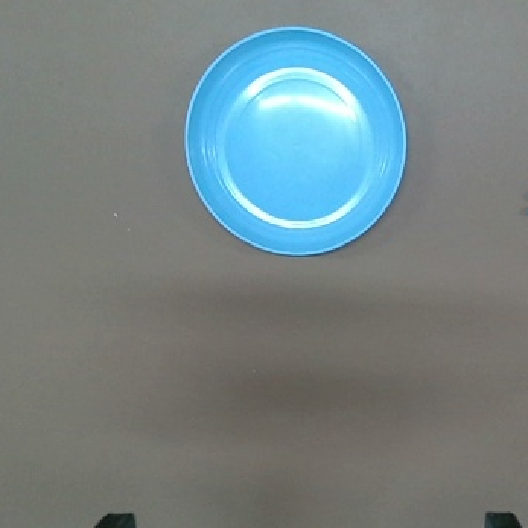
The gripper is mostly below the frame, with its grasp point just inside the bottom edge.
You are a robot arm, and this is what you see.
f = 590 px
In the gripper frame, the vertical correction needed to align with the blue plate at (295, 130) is 7.4 inches up.
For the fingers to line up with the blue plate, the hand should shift 1.6 inches left.
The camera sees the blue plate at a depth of 21.3 inches.
